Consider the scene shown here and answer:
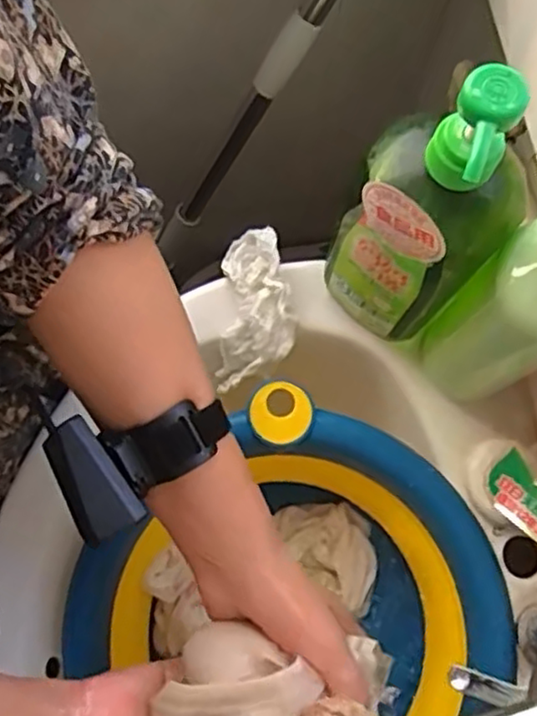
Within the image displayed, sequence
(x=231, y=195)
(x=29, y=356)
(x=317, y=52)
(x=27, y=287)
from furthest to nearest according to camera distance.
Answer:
(x=231, y=195)
(x=317, y=52)
(x=29, y=356)
(x=27, y=287)

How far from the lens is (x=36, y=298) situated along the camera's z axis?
34.5 centimetres

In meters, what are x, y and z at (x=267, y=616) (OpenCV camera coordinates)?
(-0.001, 0.149, 0.396)

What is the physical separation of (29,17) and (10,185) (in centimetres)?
8.1

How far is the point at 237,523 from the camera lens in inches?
15.30

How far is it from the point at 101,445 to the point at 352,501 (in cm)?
28.8

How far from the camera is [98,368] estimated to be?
0.367m

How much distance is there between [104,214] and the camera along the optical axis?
1.114ft

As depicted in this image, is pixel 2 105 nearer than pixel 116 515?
Yes

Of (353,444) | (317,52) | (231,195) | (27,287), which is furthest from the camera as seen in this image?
(231,195)

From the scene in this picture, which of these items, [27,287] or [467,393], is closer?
[27,287]

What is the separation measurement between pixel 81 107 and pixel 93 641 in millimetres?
402

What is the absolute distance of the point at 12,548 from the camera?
0.558m

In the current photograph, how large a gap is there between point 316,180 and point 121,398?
0.497m

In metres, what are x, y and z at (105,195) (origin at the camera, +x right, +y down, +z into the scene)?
(-0.083, -0.083, 0.336)

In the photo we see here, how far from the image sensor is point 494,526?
52.3cm

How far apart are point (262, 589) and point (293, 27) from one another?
18.50 inches

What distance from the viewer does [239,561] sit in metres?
0.391

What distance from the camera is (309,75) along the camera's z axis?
2.314 ft

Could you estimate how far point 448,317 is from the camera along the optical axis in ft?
1.570

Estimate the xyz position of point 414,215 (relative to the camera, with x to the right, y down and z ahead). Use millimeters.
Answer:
(76, -74, 348)

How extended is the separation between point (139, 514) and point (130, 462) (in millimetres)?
29

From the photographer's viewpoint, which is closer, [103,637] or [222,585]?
[222,585]
